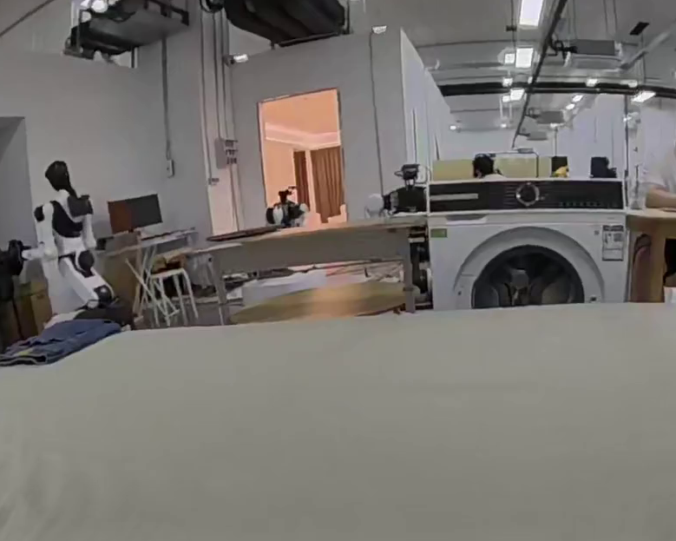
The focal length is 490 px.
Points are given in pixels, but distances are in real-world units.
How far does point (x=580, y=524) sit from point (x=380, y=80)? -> The Euclidean distance from point (x=380, y=80) to point (x=580, y=524) measures 21.5 feet.
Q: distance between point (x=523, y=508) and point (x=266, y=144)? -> Between point (x=523, y=508) and point (x=266, y=144), the distance is 23.0 feet.
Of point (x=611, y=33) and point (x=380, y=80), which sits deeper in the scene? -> As for point (x=611, y=33) and point (x=380, y=80), the farther away is point (x=611, y=33).
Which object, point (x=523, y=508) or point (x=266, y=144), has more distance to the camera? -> Of point (x=523, y=508) and point (x=266, y=144), the more remote from the camera is point (x=266, y=144).
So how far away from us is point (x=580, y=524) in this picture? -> From where the picture was taken, point (x=580, y=524) is about 0.9 feet away.
